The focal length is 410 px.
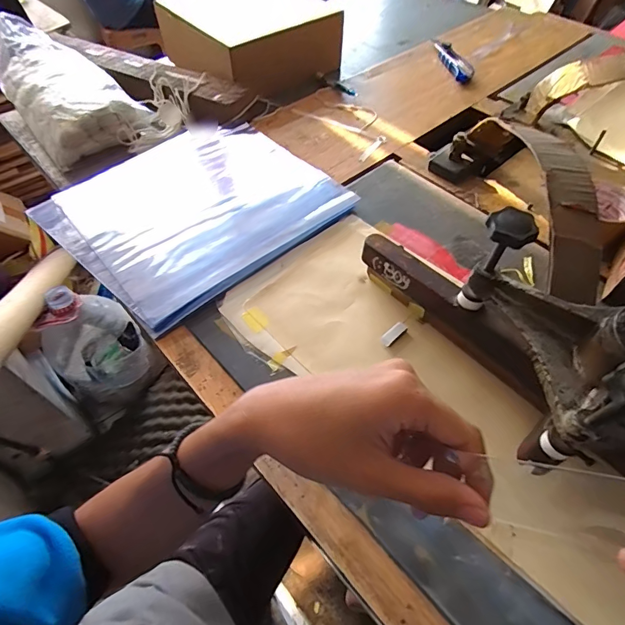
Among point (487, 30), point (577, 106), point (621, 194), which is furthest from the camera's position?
point (487, 30)

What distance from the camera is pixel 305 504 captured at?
34.2 cm

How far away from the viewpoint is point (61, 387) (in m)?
1.282

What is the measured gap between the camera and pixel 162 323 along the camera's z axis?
1.418 feet

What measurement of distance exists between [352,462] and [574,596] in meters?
0.237

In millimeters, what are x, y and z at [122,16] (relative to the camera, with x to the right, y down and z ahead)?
(-1016, -1585, 2181)

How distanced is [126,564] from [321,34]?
852 mm

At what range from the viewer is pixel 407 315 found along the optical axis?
449 millimetres

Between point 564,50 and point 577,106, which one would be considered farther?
point 564,50

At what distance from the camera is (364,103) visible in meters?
0.723

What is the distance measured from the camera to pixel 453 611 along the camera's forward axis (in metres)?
0.299

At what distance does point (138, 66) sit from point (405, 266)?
687 millimetres

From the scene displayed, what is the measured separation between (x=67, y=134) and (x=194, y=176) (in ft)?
0.627

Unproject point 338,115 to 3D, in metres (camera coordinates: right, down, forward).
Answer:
(0.045, -0.345, 0.712)

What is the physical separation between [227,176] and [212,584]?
626 mm

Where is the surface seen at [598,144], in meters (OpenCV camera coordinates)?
(0.447, -0.262, 0.635)

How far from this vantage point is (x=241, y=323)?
44.1cm

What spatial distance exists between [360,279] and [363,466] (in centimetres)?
29.6

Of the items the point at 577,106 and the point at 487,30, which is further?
the point at 487,30

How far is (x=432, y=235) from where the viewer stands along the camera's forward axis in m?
0.536

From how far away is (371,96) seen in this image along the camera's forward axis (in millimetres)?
743

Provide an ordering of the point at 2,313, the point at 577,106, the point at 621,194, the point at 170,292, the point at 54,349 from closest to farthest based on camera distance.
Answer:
the point at 170,292
the point at 621,194
the point at 577,106
the point at 2,313
the point at 54,349

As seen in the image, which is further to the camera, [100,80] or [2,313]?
[2,313]
